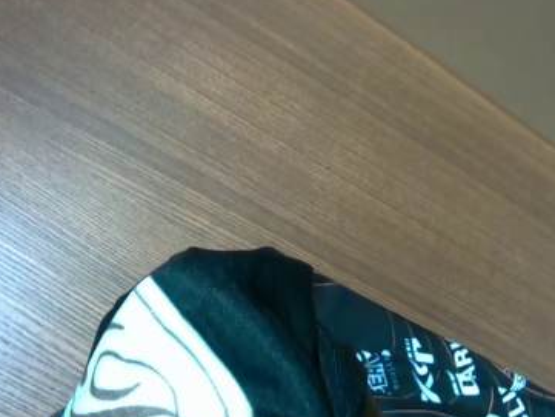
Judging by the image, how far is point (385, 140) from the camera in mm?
401

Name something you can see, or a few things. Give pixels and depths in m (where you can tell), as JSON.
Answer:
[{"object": "white emblem", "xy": [149, 382]}, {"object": "cloth", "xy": [488, 403], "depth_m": 0.319}]

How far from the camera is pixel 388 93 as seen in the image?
0.427 m

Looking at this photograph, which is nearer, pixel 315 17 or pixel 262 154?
pixel 262 154

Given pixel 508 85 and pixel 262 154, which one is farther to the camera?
pixel 508 85

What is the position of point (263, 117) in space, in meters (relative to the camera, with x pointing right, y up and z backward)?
(-0.009, 0.067, -0.378)

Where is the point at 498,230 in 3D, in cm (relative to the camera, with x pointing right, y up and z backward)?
(18.2, -1.8, -39.2)

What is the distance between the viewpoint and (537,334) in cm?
35.6

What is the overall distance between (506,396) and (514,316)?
0.062 metres

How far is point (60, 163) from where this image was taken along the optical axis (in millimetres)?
318

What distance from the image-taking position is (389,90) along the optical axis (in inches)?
16.89

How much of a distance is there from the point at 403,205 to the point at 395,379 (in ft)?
0.430

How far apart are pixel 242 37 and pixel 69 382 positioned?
27.9 cm

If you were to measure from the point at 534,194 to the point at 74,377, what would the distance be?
0.381m

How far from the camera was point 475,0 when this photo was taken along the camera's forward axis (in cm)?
39.8

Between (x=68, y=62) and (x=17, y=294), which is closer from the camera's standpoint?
(x=17, y=294)

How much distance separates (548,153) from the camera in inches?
17.81

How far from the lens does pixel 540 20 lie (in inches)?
14.98
